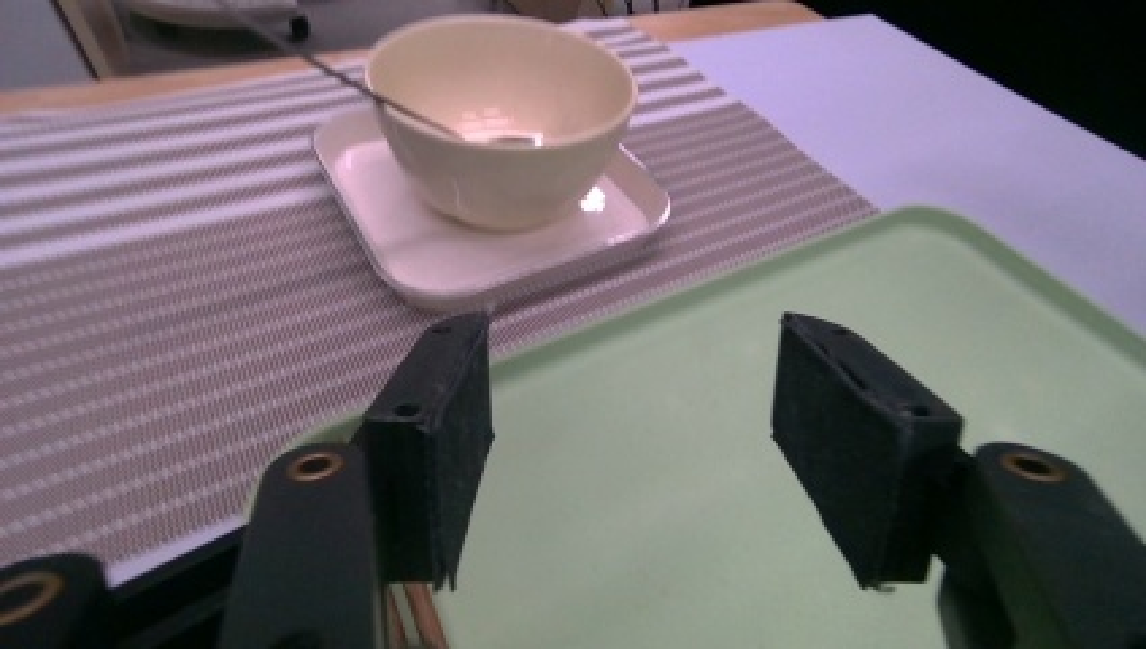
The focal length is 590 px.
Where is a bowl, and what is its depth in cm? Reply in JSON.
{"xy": [506, 77], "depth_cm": 31.0}
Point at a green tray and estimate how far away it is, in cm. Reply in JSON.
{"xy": [650, 544], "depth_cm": 19.7}
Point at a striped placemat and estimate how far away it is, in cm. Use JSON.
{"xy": [209, 331], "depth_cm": 23.4}
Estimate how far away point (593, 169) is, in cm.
26.0
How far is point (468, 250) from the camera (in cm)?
28.0
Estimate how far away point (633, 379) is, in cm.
24.1
